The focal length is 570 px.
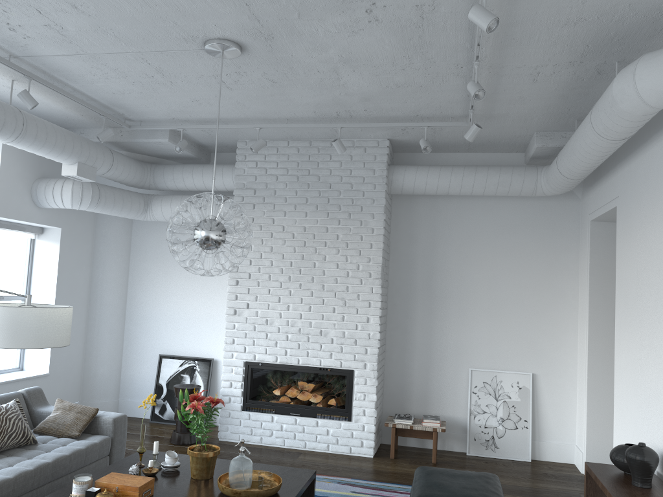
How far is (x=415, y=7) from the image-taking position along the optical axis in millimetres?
3205

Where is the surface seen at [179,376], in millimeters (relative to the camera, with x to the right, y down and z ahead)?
(-1784, 1496, 6717)

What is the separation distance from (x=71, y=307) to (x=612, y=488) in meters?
3.08

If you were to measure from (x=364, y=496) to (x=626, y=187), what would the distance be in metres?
3.17

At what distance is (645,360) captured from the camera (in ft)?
12.7

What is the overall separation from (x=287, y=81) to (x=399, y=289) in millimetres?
2808

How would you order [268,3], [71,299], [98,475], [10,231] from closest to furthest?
[268,3], [98,475], [10,231], [71,299]

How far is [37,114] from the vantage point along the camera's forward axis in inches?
225

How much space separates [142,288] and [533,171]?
468 centimetres

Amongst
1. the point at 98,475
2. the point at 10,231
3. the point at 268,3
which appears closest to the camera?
the point at 268,3

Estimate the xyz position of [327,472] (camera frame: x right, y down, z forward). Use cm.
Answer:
(-4, 201, 515)

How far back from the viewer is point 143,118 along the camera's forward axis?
5669mm

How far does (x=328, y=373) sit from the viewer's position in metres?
5.85

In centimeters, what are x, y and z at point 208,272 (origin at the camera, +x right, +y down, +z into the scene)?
(-78, 15, 366)

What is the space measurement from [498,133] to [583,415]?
2857 mm

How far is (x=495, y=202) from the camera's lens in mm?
6223

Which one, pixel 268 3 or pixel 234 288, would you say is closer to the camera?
pixel 268 3

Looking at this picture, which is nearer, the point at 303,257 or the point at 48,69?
the point at 48,69

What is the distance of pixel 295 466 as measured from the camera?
5.29m

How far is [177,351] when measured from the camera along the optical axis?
6.84 meters

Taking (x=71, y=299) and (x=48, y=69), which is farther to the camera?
(x=71, y=299)

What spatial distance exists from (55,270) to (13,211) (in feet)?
2.97

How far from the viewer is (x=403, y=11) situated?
326 centimetres
